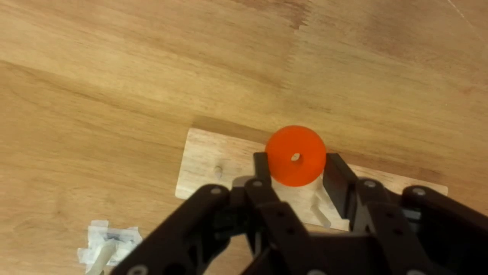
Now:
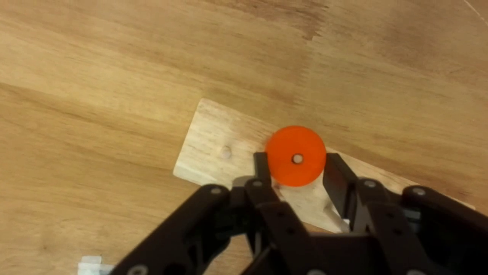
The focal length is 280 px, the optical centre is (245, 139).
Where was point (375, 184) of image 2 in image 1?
on the gripper
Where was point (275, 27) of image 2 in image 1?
[265, 17]
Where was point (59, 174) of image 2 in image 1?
[70, 147]
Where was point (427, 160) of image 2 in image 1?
[402, 141]
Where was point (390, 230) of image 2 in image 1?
on the gripper
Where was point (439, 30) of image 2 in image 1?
[417, 21]
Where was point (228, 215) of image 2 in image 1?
on the gripper
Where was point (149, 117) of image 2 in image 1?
[150, 97]
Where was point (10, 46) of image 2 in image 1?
[25, 31]
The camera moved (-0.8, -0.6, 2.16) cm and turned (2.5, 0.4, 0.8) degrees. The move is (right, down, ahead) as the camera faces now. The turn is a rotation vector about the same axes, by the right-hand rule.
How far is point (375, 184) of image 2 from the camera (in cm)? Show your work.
In image 1: it moves with the camera, so can't triangulate
Depth: about 12.6 cm
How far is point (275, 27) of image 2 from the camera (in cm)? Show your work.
In image 1: (265, 17)
Lens distortion: small
Without the rotation = (265, 17) rotated by (-2.5, -0.4, -0.8) degrees = (261, 31)
Disparity in x = 261 - 275 = -14 px
Pixels from centre = 261 - 245 = 16 px
Depth = (focal length * move right - pixels from centre * move ahead) / disparity = (280 * (-0.8) - 16 * 2.16) / (-14) = (-224 - 34.56) / (-14) = -258.56 / (-14) = 18.5 cm
